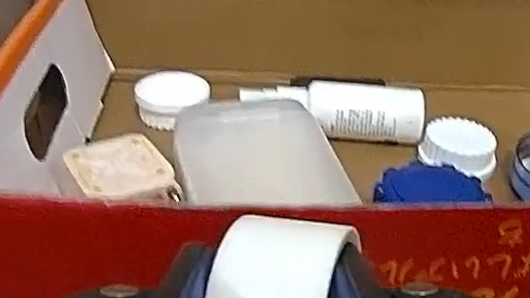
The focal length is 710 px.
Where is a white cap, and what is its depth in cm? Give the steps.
Position in the image: (458, 142)
Opposite edges: (423, 134), (495, 155)
Apparent size = √((495 − 423)² + (155 − 134)²) = 75 px
Real size ≈ 3.9 cm
Depth = focal length × real size ÷ apparent size = 710 × 3.9 ÷ 75 = 36.9 cm
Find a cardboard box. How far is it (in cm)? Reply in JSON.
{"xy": [495, 56], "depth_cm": 44.0}
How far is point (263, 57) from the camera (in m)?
0.44
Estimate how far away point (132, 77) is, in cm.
43.1
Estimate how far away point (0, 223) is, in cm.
20.5
